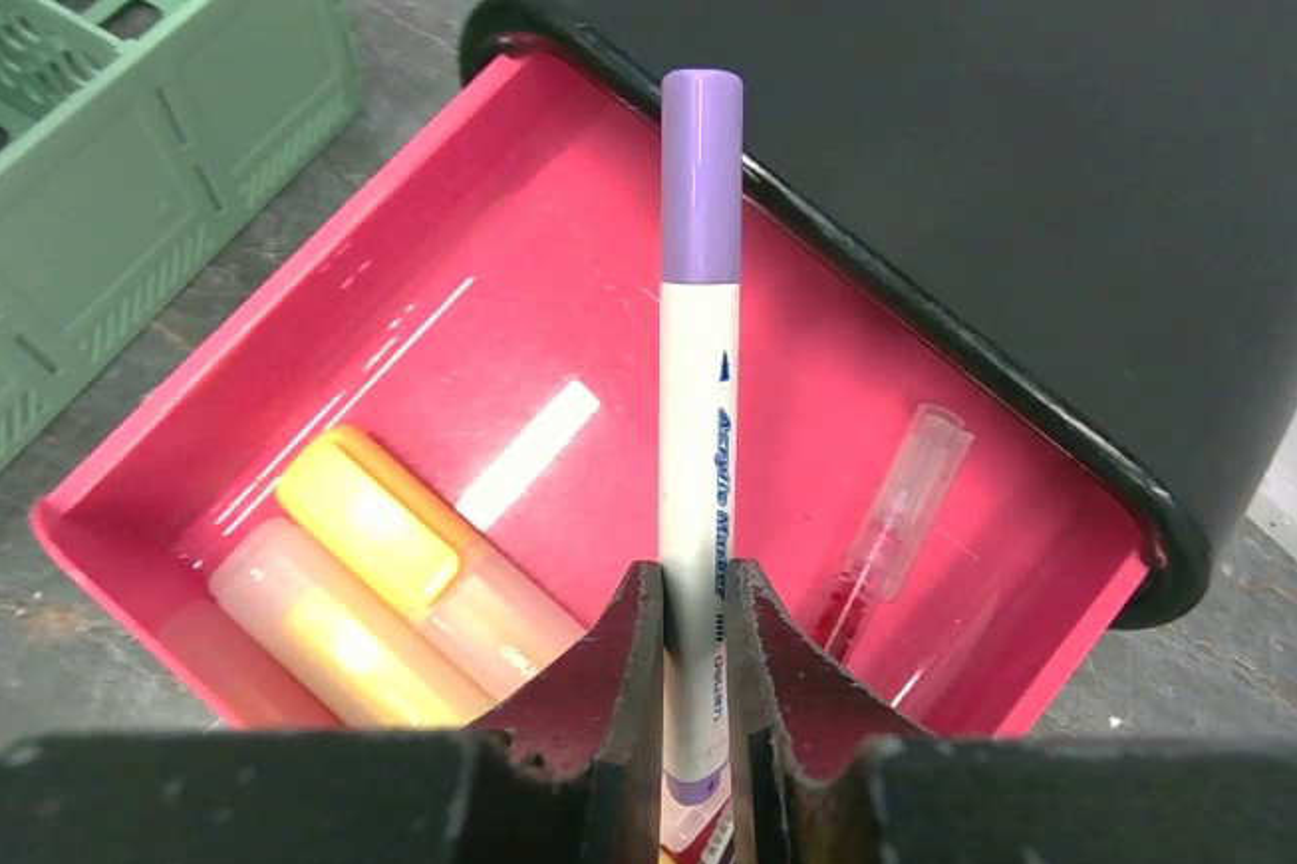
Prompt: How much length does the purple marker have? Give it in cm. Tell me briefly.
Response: The maximum extent of the purple marker is roughly 12.4 cm.

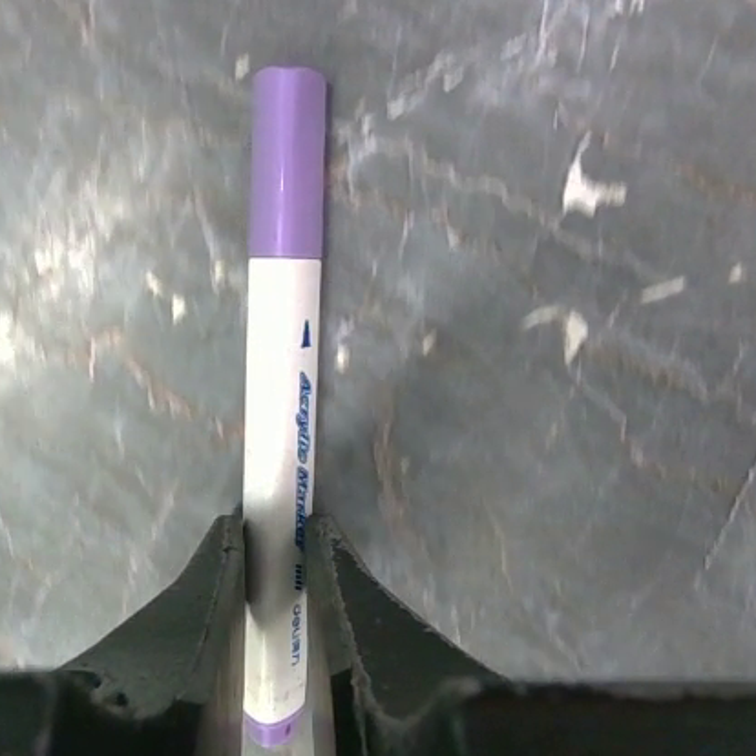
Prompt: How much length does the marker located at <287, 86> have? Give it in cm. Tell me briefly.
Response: The maximum extent of the marker located at <287, 86> is roughly 12.5 cm.

